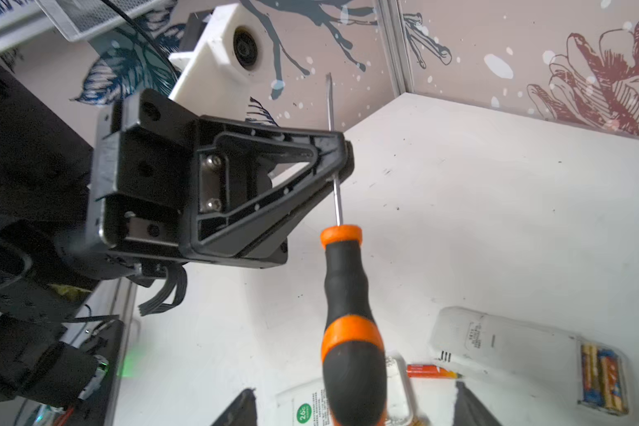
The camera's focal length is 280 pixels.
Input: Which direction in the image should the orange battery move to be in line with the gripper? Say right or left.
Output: left
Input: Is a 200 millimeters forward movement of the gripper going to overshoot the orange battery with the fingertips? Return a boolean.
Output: true
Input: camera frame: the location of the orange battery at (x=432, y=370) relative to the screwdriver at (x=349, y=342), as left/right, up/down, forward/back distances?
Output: 69 millimeters right, 72 millimeters down, 143 millimeters forward
